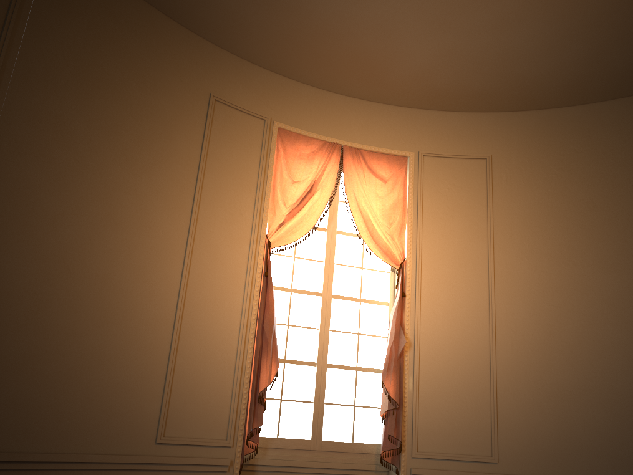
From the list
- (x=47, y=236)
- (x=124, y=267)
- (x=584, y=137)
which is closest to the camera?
(x=47, y=236)

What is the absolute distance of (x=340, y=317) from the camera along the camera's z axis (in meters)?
4.94

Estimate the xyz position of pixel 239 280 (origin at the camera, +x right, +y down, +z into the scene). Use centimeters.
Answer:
(-62, 35, 448)

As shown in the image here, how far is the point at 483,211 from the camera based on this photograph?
202 inches

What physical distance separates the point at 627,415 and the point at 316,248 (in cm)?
292

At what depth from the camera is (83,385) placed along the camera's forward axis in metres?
3.59

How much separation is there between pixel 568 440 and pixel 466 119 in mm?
3093

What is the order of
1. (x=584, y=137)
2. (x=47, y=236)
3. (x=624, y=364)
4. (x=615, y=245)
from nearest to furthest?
1. (x=47, y=236)
2. (x=624, y=364)
3. (x=615, y=245)
4. (x=584, y=137)

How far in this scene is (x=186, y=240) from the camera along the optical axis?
4.32 metres

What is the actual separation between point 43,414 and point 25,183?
1.41 metres

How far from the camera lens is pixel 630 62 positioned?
4.64 m

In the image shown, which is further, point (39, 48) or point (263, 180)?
point (263, 180)

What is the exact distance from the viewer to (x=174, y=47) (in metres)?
4.64

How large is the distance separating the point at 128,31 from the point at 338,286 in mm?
2670

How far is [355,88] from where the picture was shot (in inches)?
210

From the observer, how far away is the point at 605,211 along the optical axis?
15.8 ft

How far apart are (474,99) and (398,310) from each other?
7.20 ft

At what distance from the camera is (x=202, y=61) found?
15.8 feet

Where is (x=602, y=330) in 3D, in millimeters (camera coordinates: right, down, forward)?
(2387, 772, 4487)

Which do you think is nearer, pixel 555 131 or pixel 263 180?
pixel 263 180

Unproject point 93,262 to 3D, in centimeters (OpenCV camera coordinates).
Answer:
(-150, 17, 379)

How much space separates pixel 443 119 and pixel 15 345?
164 inches

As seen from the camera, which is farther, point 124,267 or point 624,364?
point 624,364
